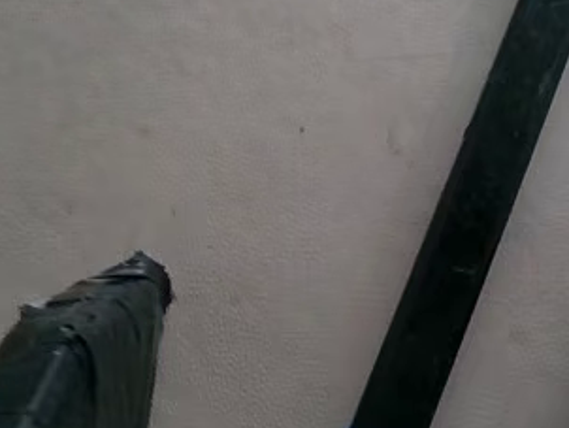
whats closer to the camera the point at (240, 17) or the point at (123, 278) -> point at (123, 278)
whats closer to the camera the point at (142, 313) or the point at (464, 42) -> point at (142, 313)
Give me the range from the camera to the blue-and-black pen at (481, 236). (Unit: inches) -> 3.9
Where along the depth axis is the point at (10, 198), counting from the camera? (Unit: inches) -> 4.3
i need the depth for the point at (551, 234)
(Unit: inches) -> 4.1
Distance between the point at (123, 278) and the blue-and-black pen at (481, 236) please
(Unit: inches) -> 1.9
